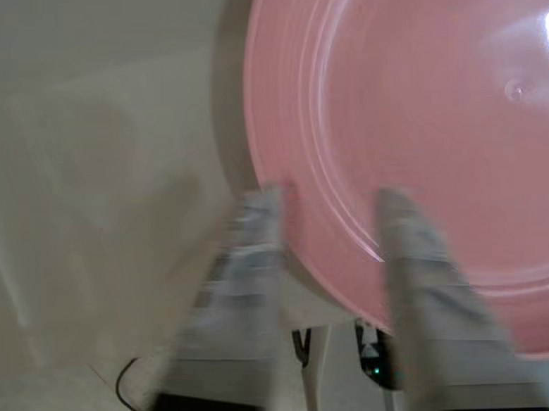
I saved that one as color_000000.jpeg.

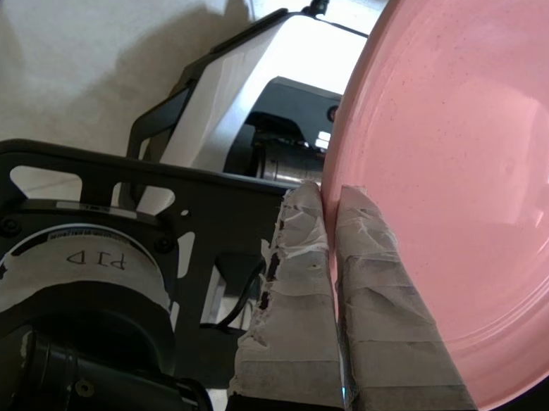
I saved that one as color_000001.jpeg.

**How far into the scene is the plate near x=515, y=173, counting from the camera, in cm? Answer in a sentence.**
The plate near x=515, y=173 lies at roughly 19.3 centimetres from the camera.

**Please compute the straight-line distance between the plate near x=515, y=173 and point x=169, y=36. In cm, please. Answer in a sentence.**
The Euclidean distance from the plate near x=515, y=173 to point x=169, y=36 measures 75.8 centimetres.

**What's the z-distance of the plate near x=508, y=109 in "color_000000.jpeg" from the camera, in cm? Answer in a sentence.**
The plate near x=508, y=109 in "color_000000.jpeg" is at a depth of 17.8 centimetres.

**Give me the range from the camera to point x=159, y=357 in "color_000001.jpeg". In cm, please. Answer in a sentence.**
Seen from the camera, point x=159, y=357 in "color_000001.jpeg" lies at a depth of 20.0 centimetres.

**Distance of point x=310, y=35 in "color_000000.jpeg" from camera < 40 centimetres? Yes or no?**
Yes.

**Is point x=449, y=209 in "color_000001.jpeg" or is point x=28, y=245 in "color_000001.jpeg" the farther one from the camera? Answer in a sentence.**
Ranking point x=449, y=209 in "color_000001.jpeg" and point x=28, y=245 in "color_000001.jpeg" by depth, the farther comes out as point x=28, y=245 in "color_000001.jpeg".

